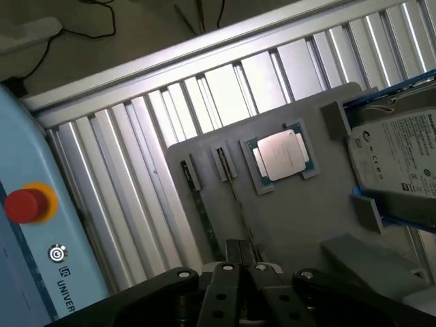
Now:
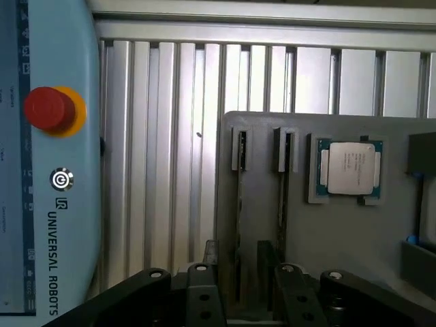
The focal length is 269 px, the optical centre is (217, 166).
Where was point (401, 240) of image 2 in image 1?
[348, 193]
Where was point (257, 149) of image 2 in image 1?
[203, 167]
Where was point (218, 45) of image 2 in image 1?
[141, 97]
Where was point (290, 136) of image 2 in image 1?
[221, 150]
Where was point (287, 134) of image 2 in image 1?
[218, 150]
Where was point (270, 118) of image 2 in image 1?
[204, 138]
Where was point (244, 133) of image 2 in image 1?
[183, 161]
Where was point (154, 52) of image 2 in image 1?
[95, 122]
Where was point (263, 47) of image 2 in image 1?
[178, 83]
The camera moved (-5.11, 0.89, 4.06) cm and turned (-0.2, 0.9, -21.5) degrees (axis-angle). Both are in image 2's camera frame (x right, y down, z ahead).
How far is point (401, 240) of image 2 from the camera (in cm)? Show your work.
In image 1: (348, 193)
Lens distortion: small
With the camera's turn undone = (348, 193) rotated by (0.2, -0.9, 21.5) degrees = (324, 237)
Parallax in x = 324 - 401 = -77 px
Pixels from centre = 324 - 217 = 107 px
Depth = (focal length * move right - pixels from centre * move ahead) / parallax = (269 * (-5.11) - 107 * 4.06) / (-77) = (-1374.59 - 434.42) / (-77) = -1809.01 / (-77) = 23.5 cm
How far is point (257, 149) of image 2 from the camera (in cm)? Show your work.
In image 1: (203, 167)
Lens distortion: small
With the camera's turn undone = (203, 167) rotated by (0.2, -0.9, 21.5) degrees = (200, 160)
Parallax in x = 200 - 257 = -57 px
Pixels from centre = 200 - 217 = -17 px
Depth = (focal length * move right - pixels from centre * move ahead) / parallax = (269 * (-5.11) - (-17) * 4.06) / (-57) = (-1374.59 - (-69.02)) / (-57) = -1305.57 / (-57) = 22.9 cm
